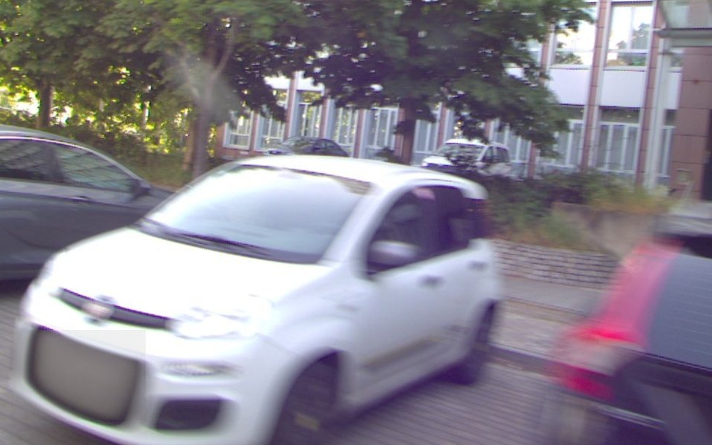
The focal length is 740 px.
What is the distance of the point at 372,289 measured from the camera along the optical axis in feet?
13.1

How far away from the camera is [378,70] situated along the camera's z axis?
15825 millimetres

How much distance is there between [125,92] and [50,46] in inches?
99.7

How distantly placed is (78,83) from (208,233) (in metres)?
16.7

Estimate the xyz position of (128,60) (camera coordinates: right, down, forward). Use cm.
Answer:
(-580, -399, 1880)

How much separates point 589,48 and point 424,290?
23916 millimetres

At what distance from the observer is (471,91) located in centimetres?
1274

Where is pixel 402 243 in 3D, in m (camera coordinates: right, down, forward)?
(0.29, 0.13, 4.57)

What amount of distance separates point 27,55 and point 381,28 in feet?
32.2

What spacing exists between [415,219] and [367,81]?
13.0m

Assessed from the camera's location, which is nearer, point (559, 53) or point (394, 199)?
point (394, 199)

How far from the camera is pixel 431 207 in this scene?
15.5 ft

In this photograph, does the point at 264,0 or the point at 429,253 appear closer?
the point at 429,253

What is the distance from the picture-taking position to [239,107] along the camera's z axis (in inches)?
611

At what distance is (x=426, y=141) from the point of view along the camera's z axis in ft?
95.6

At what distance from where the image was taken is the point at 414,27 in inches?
508

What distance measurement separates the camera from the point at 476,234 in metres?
5.31

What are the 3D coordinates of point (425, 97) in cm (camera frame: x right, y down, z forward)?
(144, -250, 1510)

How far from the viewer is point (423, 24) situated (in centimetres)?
1298

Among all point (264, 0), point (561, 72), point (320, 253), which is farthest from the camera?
point (561, 72)

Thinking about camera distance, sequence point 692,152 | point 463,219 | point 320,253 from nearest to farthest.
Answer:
point 320,253 < point 463,219 < point 692,152

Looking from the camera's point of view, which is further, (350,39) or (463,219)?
(350,39)

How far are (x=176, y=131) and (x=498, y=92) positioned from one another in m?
23.3
